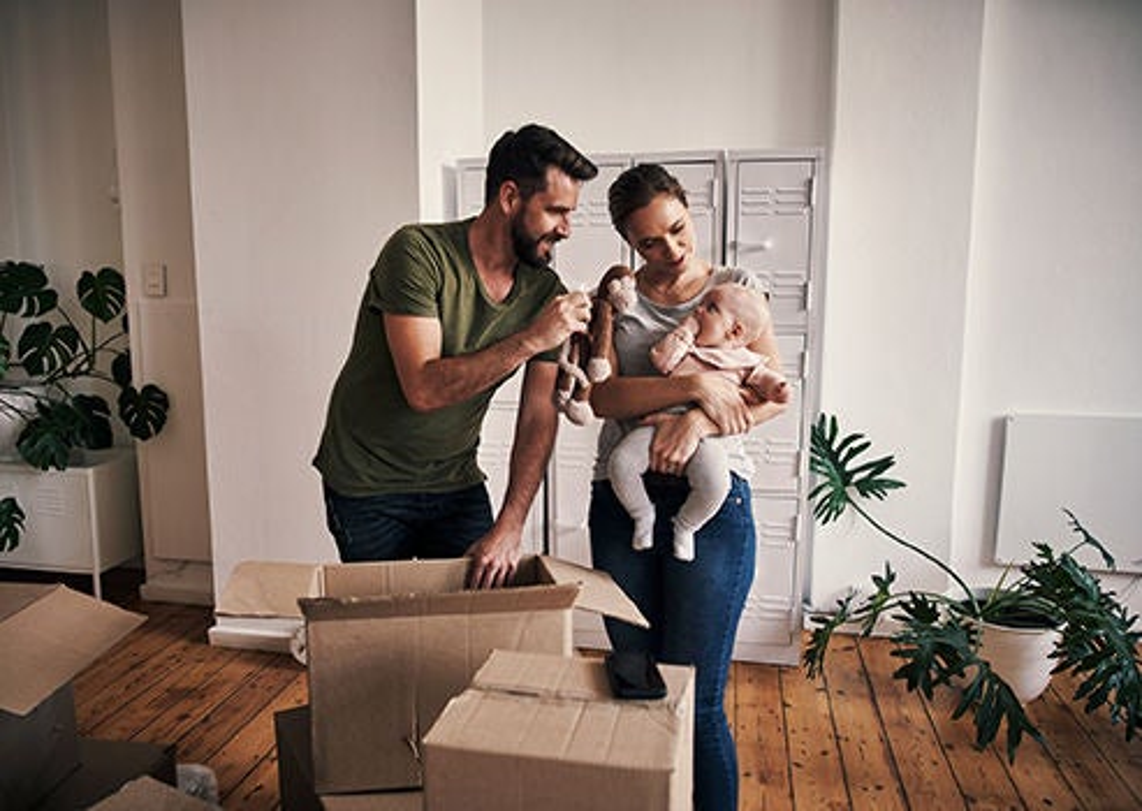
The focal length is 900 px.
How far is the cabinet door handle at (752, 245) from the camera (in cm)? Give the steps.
Opposite edges: (735, 246), (773, 244)
Real span ≈ 11.4 cm
Apparent span = √((773 - 735)² + (246 - 244)²) = 38 px
Depth = focal length · real span / apparent span = 900 · 11.4 / 38 = 270.0 cm
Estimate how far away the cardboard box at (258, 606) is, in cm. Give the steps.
Opposite edges: (208, 632), (305, 652)
Real span ≈ 14.0 cm
Apparent span = √((305 - 208)² + (652 - 632)²) = 99 px
Depth = focal length · real span / apparent span = 900 · 14.0 / 99 = 127.3 cm
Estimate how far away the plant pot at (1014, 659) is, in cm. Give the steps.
Opposite edges: (1023, 627), (1023, 705)
Real span ≈ 21.4 cm
Apparent span = 705 - 627 = 78 px
Depth = focal length · real span / apparent span = 900 · 21.4 / 78 = 246.9 cm
